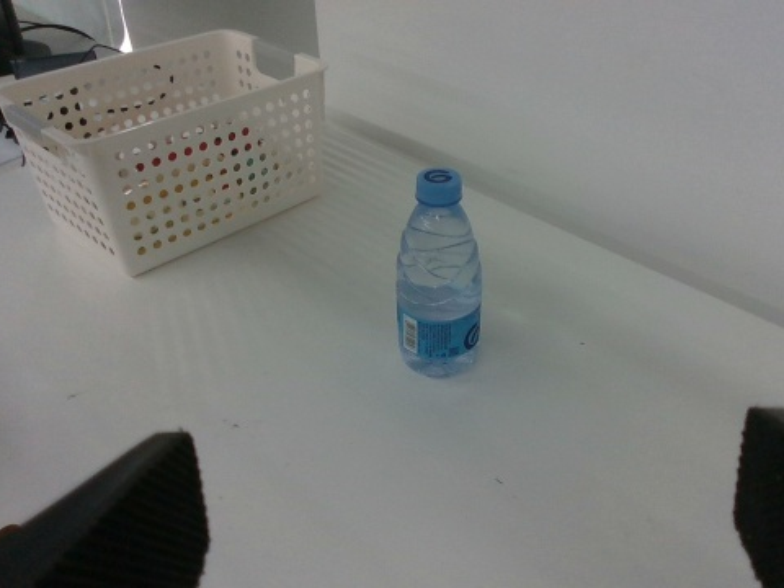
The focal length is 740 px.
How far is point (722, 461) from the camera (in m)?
0.516
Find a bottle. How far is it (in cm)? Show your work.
Position in the image: (438, 260)
Opposite edges: (397, 272), (481, 272)
Apparent size = 481 - 397 = 84 px
Actual size ≈ 6.1 cm
Depth = focal length × actual size / apparent size = 740 × 6.1 / 84 = 53.7 cm
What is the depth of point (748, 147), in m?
0.649
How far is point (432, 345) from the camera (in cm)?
56.3
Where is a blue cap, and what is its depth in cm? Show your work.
Position in the image: (438, 182)
Opposite edges: (417, 187), (461, 187)
Apparent size = 461 - 417 = 44 px
Actual size ≈ 3.0 cm
Depth = focal length × actual size / apparent size = 740 × 3.0 / 44 = 50.5 cm
